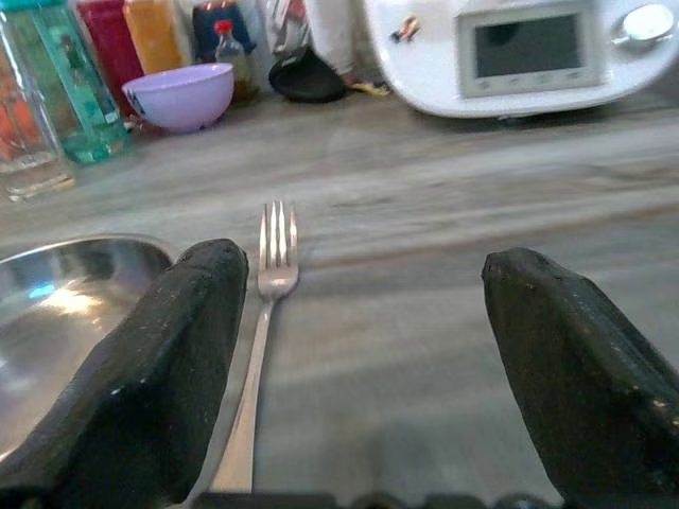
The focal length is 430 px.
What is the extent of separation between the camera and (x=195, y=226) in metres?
0.315

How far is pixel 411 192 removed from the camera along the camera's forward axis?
1.032ft

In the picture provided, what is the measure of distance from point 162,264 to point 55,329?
0.066 meters

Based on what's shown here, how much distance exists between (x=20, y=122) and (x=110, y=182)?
0.291 feet

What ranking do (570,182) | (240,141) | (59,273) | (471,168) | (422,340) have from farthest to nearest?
(240,141)
(471,168)
(570,182)
(59,273)
(422,340)

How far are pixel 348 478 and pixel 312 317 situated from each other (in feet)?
0.272

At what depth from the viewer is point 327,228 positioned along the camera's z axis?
0.284 meters

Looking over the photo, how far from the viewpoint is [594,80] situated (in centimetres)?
37.1

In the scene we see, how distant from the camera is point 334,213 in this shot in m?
0.301

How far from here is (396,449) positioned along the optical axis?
0.479 ft

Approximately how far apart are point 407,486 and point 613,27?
1.374ft

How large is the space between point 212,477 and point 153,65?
616 millimetres

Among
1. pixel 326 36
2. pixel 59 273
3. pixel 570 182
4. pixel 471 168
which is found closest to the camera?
pixel 59 273

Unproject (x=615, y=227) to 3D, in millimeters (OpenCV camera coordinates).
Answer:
(156, -12, 241)

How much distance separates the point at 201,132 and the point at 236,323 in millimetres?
506

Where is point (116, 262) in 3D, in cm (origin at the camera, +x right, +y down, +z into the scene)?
(-12.3, 0.8, 23.8)

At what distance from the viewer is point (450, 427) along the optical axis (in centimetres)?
15.0

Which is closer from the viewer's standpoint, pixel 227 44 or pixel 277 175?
pixel 277 175

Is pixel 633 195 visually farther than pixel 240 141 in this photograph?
No

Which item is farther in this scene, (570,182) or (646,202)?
(570,182)

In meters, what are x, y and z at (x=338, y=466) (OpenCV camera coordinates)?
(0.000, 0.073, 0.144)

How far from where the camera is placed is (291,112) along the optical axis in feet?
1.853

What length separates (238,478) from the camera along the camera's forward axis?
144 mm
